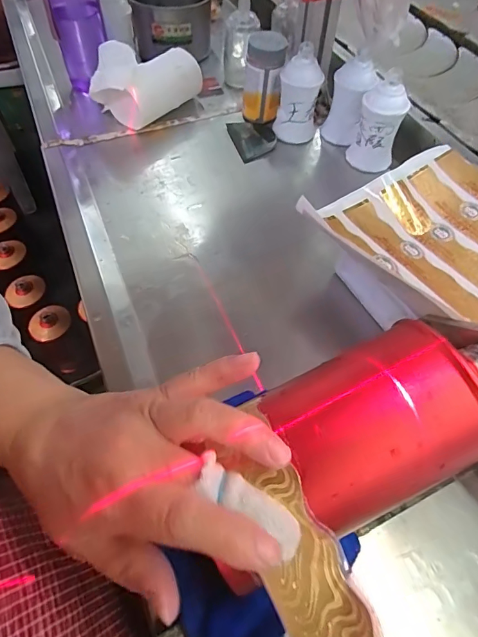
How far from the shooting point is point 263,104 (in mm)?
564

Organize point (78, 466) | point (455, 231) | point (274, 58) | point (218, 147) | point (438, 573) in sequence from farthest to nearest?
point (218, 147) → point (274, 58) → point (455, 231) → point (438, 573) → point (78, 466)

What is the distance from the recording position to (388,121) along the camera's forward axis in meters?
0.483

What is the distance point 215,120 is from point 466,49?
43.3 centimetres

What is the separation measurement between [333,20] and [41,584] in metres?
0.663

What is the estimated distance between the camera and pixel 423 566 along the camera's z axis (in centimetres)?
31.0

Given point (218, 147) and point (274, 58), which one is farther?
point (218, 147)

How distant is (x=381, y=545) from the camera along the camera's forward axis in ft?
1.025

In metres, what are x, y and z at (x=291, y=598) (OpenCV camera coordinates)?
(0.025, 0.134, 0.217)

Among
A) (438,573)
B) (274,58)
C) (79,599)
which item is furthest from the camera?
(274,58)

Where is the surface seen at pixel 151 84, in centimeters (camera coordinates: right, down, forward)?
(-12.6, -33.6, 55.6)

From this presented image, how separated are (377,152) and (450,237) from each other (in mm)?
177

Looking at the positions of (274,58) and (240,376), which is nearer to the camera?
(240,376)

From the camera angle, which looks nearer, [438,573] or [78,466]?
[78,466]

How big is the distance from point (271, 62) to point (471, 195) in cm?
30.4

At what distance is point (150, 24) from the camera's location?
600 millimetres

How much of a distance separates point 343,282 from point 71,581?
1.105 feet

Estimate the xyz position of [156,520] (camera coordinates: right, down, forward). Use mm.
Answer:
(-35, 81, 178)

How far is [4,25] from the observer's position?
1127 mm

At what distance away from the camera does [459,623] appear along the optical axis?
295mm

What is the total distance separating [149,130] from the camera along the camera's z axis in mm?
567

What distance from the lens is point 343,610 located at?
0.706 feet

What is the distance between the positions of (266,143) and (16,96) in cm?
176.7
